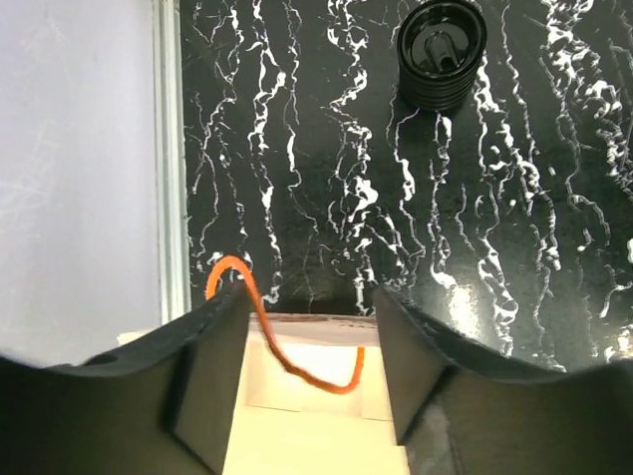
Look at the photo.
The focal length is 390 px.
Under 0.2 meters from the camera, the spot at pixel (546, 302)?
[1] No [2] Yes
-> 1
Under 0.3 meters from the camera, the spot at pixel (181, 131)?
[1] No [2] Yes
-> 1
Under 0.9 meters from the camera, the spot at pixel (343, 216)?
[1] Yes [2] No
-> 1
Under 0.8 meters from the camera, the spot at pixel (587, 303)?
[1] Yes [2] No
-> 1
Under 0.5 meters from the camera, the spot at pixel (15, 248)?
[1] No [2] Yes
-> 2
